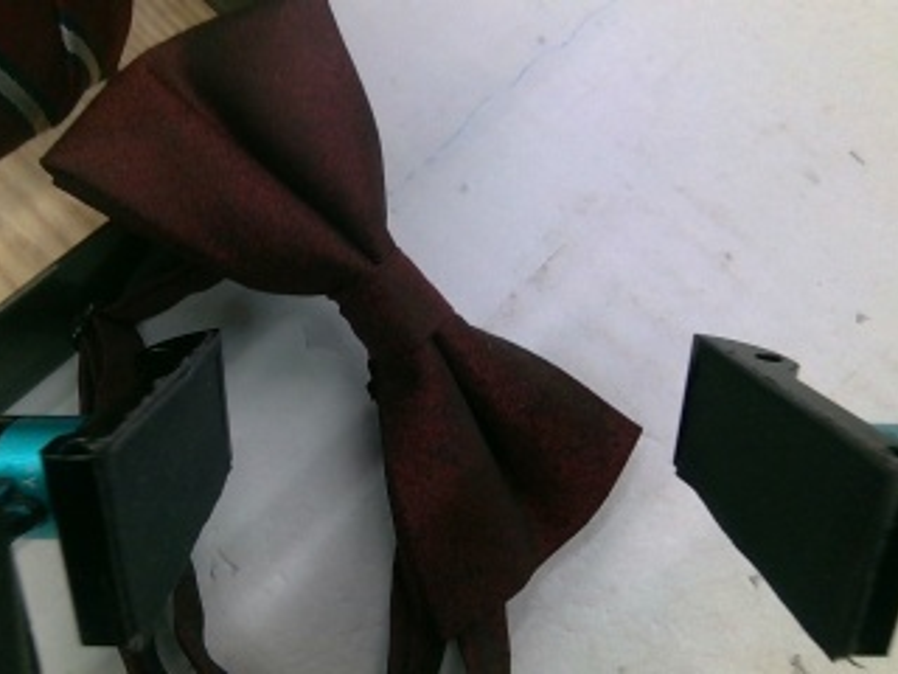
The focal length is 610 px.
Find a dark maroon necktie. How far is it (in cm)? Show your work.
Position in the image: (220, 147)
Opposite edges: (167, 43), (531, 573)
Size in the image = √((531 − 167)² + (573 − 43)²) = 643 px
Actual size ≈ 11.8 cm
Distance from the camera = focal length × actual size ÷ size in the image = 610 × 11.8 ÷ 643 = 11.2 cm
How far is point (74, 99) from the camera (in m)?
0.11
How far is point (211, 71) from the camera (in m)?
0.10
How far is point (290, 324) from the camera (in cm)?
13.7
